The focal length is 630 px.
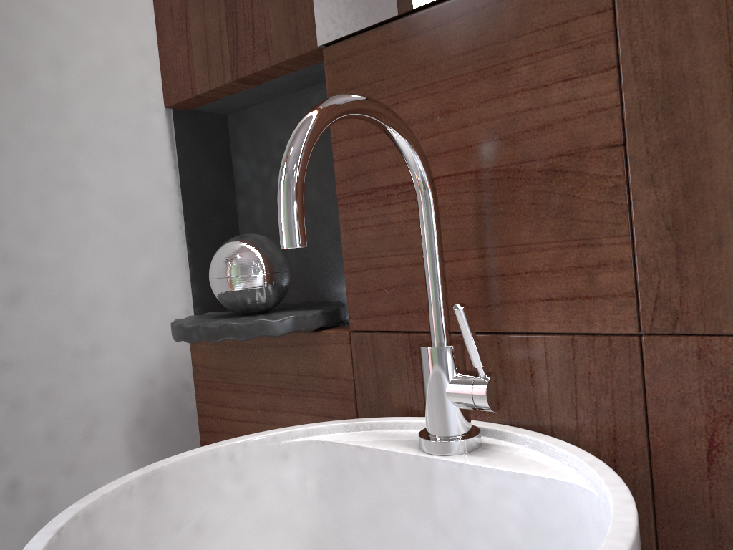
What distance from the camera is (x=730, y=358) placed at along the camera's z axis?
472 mm

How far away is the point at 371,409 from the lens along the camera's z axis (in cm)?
71

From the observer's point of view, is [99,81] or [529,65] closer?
[529,65]

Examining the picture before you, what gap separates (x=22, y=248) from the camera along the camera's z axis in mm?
752

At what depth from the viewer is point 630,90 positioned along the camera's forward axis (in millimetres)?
501

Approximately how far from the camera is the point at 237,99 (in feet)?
2.99

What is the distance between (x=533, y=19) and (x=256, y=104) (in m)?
0.51

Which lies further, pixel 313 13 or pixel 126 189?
pixel 126 189

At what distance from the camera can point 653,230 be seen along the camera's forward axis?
19.6 inches

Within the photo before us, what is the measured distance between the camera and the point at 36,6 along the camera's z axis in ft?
2.55

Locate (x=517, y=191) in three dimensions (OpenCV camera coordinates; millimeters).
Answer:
(135, -75, 570)

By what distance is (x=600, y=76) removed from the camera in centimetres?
51

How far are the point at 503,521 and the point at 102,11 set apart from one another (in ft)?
2.59

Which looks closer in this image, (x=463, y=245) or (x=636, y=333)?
(x=636, y=333)

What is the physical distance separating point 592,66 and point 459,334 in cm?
27

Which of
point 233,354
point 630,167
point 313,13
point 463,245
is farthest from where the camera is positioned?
point 233,354

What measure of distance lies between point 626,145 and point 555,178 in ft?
0.21

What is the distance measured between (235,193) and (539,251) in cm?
58

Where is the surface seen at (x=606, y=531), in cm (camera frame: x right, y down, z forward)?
(16, 17, 43)

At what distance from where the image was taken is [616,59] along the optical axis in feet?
1.66

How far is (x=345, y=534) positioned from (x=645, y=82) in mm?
494

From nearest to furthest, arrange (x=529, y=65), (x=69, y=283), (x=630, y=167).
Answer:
(x=630, y=167)
(x=529, y=65)
(x=69, y=283)

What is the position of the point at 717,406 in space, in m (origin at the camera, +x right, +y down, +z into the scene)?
(0.27, 0.10, 0.48)
